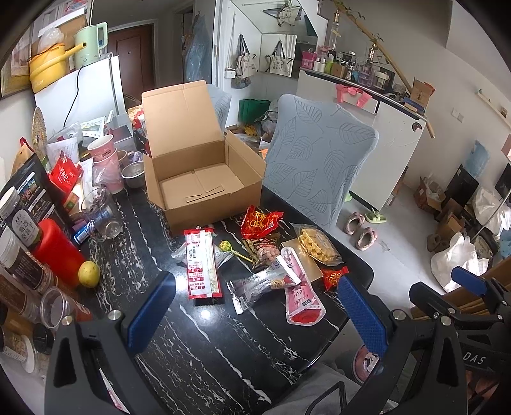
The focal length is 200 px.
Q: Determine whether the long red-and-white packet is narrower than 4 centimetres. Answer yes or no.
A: No
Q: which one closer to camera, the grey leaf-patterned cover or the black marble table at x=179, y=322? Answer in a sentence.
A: That would be the black marble table.
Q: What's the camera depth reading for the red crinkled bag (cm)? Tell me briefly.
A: 43.3 centimetres from the camera.
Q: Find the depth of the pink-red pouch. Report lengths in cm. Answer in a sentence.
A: That's 31.5 centimetres.
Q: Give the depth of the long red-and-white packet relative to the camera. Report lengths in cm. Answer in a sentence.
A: The long red-and-white packet sits about 33.9 centimetres away.
